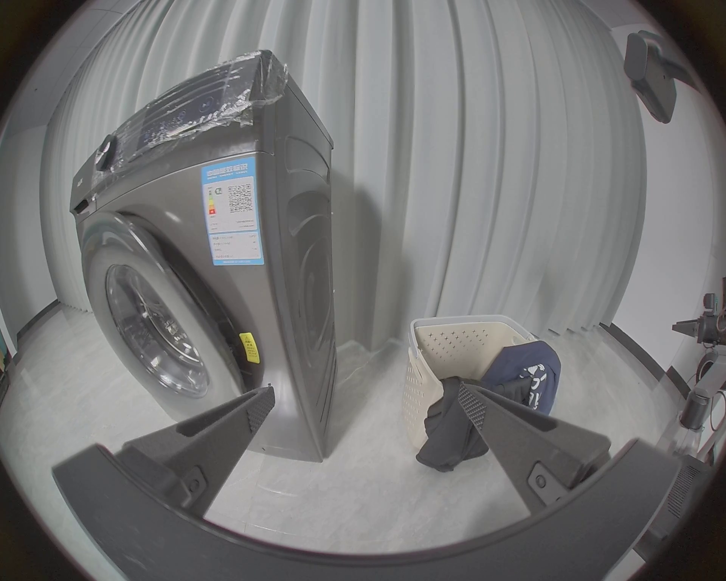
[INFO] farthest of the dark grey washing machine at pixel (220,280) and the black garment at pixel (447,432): the black garment
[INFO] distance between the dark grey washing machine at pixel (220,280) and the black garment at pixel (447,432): 463 millimetres
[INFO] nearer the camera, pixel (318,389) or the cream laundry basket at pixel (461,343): pixel (318,389)
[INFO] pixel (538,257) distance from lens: 737 millimetres
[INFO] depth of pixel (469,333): 593 millimetres
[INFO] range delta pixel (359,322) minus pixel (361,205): 216 millimetres
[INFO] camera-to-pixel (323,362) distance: 469 millimetres
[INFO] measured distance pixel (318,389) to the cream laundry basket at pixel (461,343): 475 millimetres
